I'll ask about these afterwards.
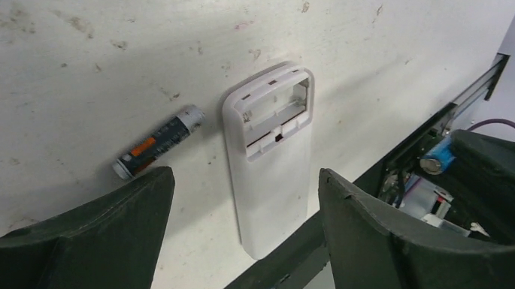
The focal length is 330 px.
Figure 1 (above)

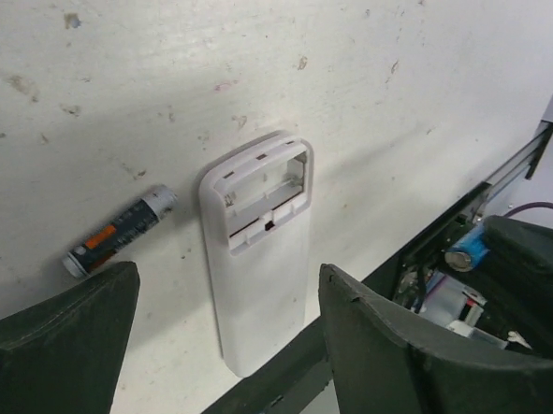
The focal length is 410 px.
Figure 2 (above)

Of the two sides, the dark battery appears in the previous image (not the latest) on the left.
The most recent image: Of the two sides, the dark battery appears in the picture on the left.
